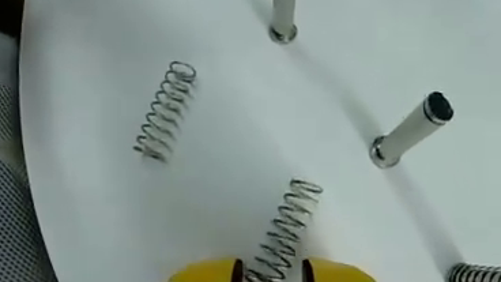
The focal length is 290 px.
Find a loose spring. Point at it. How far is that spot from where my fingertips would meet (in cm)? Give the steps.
Where the fingertips would meet: at (272, 266), depth ≈ 12.5 cm
Loose spring: at (289, 220), depth ≈ 12.9 cm
Ahead = object depth - fingertip depth = 12.9 - 12.5 = 0.4 cm
Right of the fingertips ≈ 0.8 cm
Down from the fingertips ≈ -2.2 cm
Total distance = sqrt(ahead^2 + right^2 + down^2) = sqrt(0.4^2 + 0.8^2 + (-2.2)^2) = 2.4 cm
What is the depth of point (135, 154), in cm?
14.2
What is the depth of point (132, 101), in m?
0.153
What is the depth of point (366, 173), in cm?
13.5
